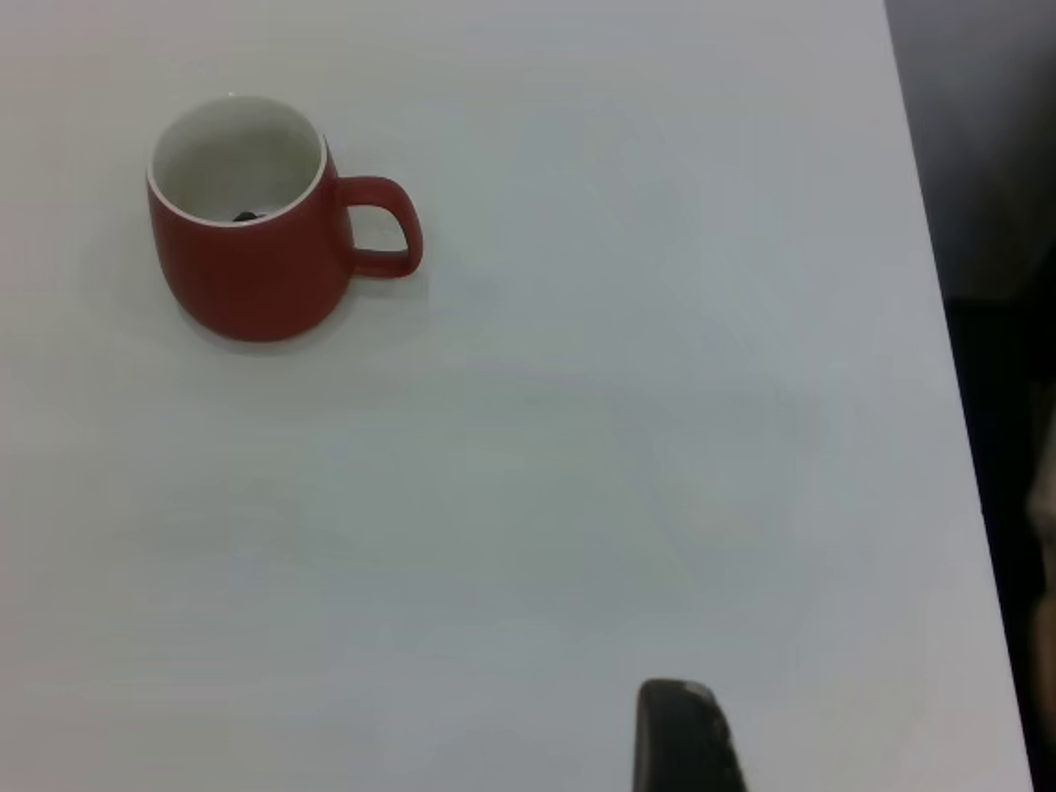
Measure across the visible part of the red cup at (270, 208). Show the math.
Real size ≈ 11.1 cm
Opposite edges: (212, 102), (328, 314)
Size in pixels = sqrt((328 - 212)^2 + (314 - 102)^2) = 242 px
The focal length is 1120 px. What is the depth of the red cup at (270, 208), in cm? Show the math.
Depth = focal length * real size / size in pixels = 1120 * 11.1 / 242 = 51.4 cm
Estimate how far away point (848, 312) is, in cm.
57.1
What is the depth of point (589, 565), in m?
0.50
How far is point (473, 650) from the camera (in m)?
0.48
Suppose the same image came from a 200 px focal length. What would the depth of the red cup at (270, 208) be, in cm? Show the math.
Depth = focal length * real size / size in pixels = 200 * 11.1 / 242 = 9.2 cm
